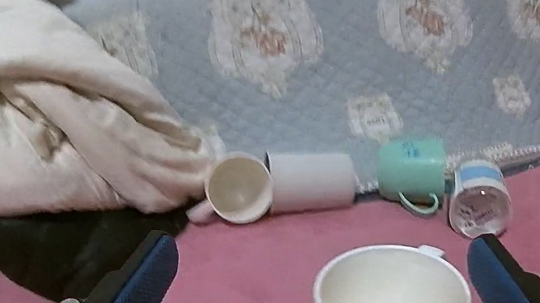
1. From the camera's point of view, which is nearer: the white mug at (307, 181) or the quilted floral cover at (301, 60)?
white mug
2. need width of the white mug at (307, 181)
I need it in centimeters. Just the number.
7.1
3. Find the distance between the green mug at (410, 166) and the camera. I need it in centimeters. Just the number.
43.3
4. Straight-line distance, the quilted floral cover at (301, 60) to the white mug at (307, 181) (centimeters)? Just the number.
23.3
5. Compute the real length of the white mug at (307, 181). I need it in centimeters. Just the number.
10.8
